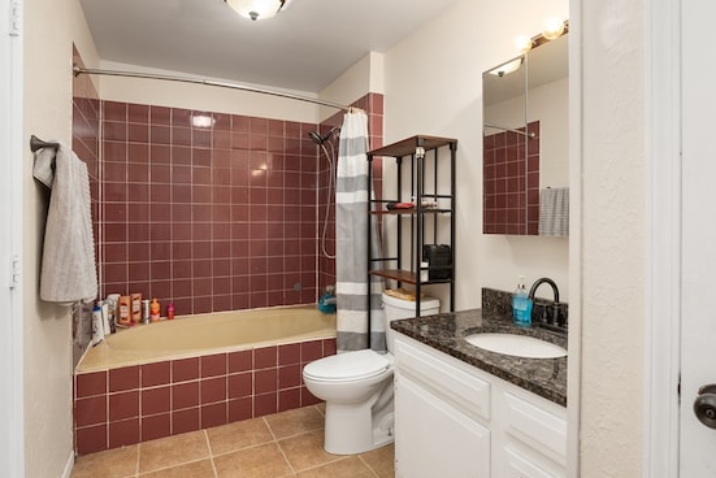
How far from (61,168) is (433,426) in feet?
5.69

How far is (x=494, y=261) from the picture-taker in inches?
78.4

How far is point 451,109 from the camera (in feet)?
7.33

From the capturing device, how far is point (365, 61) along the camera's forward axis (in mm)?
2956

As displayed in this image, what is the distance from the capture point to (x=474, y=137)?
6.83 ft

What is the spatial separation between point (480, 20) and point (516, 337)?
158cm

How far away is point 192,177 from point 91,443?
6.58 ft

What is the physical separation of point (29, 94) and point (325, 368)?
1.71 m

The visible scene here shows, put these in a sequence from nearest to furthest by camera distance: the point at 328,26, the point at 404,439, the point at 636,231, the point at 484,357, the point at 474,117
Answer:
the point at 636,231 < the point at 484,357 < the point at 404,439 < the point at 474,117 < the point at 328,26

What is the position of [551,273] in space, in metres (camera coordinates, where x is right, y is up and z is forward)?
(0.84, -0.15, 1.69)

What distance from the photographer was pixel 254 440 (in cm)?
235

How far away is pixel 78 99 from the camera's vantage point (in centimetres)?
235

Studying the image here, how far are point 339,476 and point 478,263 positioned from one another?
129 centimetres

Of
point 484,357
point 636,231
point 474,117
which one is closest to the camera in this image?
point 636,231

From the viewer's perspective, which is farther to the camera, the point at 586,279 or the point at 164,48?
the point at 164,48

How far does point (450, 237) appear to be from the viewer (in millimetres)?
2283

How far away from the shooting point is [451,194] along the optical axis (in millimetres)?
2242

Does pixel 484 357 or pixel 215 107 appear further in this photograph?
pixel 215 107

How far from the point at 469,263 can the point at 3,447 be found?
191cm

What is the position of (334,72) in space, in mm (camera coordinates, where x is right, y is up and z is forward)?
(-184, 1371, 3281)

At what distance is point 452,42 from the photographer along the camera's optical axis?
7.25ft

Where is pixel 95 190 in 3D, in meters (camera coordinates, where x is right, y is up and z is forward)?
(-1.91, 0.36, 3.02)

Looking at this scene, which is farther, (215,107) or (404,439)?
(215,107)
